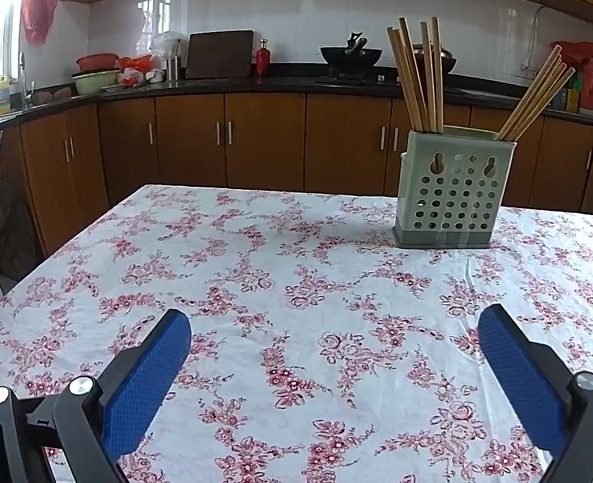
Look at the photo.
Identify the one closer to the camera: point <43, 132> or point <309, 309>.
Point <309, 309>
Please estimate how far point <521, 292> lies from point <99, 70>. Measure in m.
Around 2.36 m
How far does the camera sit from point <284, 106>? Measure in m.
Around 1.47 m
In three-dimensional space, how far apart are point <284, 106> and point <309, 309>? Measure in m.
Around 1.33 m
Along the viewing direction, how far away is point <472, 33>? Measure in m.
Around 1.63 m
